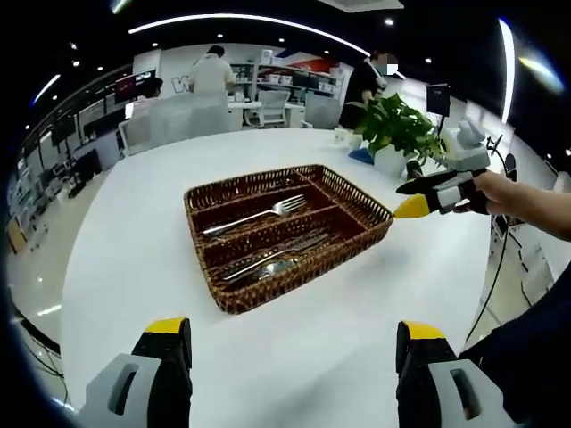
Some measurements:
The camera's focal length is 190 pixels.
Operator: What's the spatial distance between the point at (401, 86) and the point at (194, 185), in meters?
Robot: My estimate is 5.365 meters.
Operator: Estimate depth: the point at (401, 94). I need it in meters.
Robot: Roughly 3.282 meters from the viewpoint.
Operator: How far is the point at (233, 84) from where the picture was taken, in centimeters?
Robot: It's roughly 297.2 centimeters from the lens.
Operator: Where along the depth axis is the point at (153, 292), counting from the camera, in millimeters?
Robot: Depth: 206 millimeters.
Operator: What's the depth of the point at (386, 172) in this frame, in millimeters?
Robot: Depth: 670 millimeters.
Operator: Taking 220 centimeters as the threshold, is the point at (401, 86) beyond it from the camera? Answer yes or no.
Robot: yes
